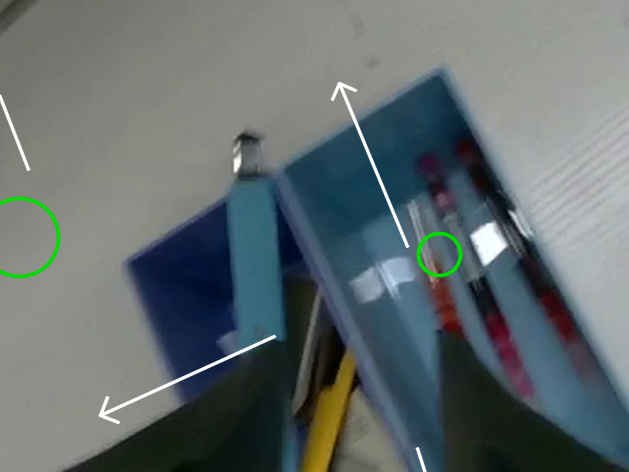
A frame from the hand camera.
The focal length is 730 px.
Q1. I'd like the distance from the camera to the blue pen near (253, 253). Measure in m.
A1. 0.272m.

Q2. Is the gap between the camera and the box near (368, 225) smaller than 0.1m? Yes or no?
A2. No.

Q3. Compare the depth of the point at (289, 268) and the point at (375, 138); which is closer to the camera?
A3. The point at (375, 138).

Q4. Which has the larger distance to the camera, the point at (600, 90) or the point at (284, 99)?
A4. The point at (284, 99).

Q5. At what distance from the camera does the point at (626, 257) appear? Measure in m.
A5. 0.285m.

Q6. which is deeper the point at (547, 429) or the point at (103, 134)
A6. The point at (103, 134).

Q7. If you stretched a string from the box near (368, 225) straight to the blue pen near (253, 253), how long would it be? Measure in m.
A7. 0.072m.

